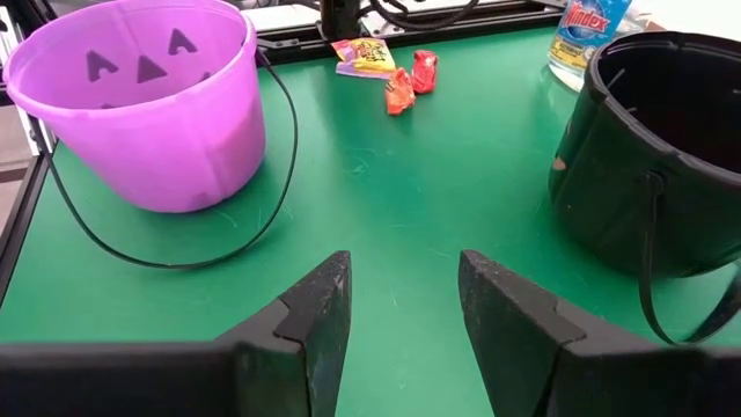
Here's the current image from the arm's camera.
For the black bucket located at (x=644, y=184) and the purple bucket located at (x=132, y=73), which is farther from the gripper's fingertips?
purple bucket
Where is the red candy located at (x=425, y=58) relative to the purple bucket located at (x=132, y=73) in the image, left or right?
right
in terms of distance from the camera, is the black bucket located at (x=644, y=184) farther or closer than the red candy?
closer
